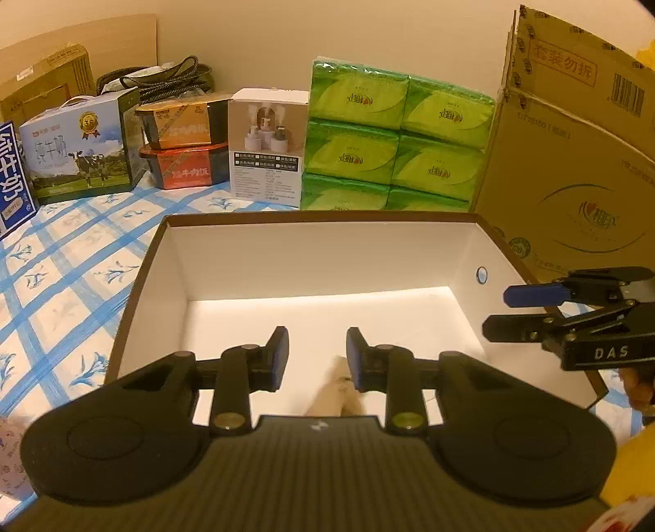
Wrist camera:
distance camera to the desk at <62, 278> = 32.7 centimeters
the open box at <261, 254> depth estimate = 30.5 centimeters
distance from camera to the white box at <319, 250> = 31.3 centimeters
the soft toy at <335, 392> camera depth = 26.8 centimeters
